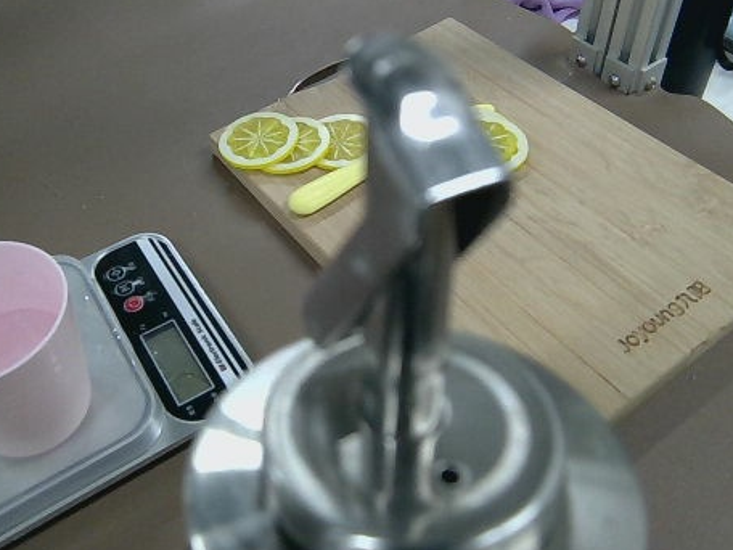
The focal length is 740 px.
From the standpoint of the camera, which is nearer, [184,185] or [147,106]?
[184,185]

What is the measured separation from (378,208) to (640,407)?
34.0 cm

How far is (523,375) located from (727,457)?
0.289m

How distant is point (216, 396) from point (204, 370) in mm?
18

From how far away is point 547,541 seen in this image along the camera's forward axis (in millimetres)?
127

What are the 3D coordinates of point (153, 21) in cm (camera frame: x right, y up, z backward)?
(-19.8, 23.6, -66.9)

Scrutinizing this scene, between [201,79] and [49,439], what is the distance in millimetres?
358

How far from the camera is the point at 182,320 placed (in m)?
0.421

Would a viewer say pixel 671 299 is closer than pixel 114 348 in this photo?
No

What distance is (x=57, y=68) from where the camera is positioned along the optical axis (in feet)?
2.059

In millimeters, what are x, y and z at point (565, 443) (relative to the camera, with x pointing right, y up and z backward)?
(36, -31, -142)

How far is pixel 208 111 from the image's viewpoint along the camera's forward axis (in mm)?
580

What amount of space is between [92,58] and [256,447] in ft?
1.929

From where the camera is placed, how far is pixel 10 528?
34.2 centimetres

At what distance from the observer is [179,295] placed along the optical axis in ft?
1.421

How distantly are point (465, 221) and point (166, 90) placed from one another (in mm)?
550

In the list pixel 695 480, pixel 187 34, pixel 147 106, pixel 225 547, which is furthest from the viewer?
pixel 187 34

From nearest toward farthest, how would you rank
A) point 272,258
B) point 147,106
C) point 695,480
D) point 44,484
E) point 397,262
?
point 397,262, point 44,484, point 695,480, point 272,258, point 147,106

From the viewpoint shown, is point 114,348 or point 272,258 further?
point 272,258

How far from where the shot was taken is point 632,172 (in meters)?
0.493

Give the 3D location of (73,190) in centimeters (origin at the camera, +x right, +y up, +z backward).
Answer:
(-21.4, 6.1, -52.6)

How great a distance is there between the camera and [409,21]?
2.133ft

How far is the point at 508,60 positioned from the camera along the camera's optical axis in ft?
1.897
